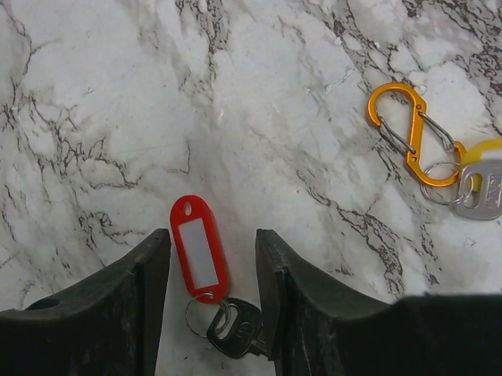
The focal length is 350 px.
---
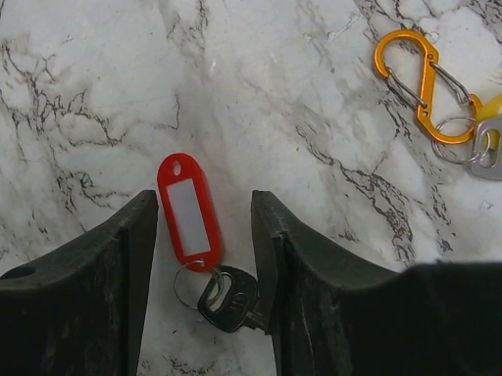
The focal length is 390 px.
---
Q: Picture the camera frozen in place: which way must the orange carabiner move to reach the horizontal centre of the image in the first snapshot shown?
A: left
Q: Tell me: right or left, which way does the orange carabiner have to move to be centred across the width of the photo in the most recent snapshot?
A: left
